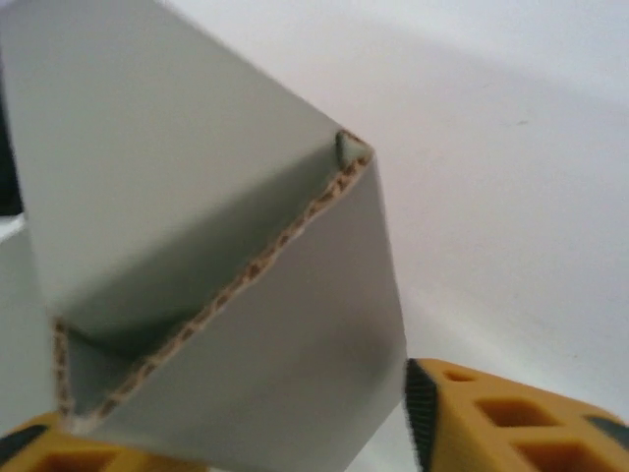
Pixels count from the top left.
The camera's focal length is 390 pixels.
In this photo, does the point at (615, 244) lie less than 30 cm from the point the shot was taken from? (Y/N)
Y.
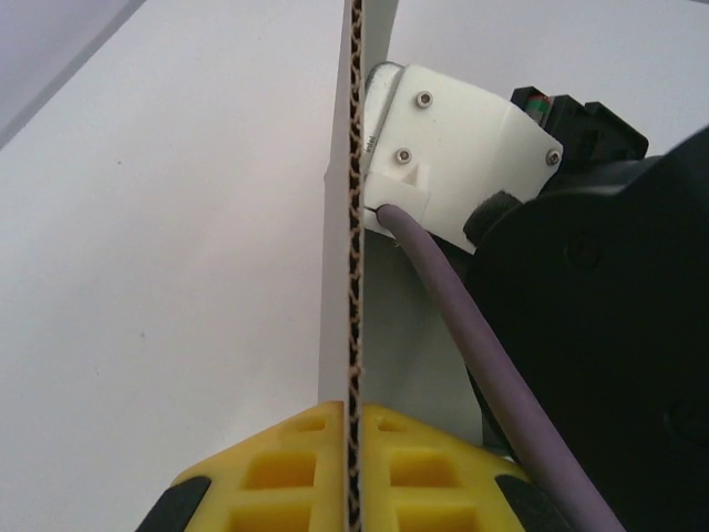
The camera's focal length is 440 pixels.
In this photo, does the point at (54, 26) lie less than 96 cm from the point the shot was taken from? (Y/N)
Y.
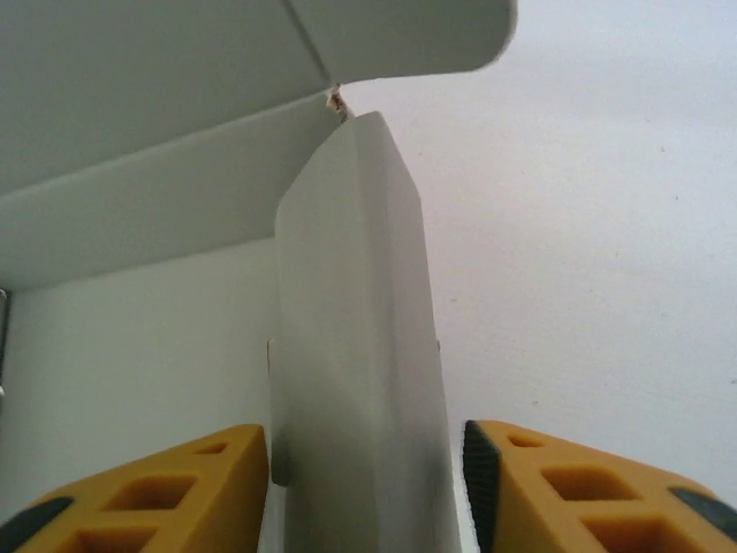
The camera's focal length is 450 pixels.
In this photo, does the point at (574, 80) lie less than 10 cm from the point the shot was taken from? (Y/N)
N.
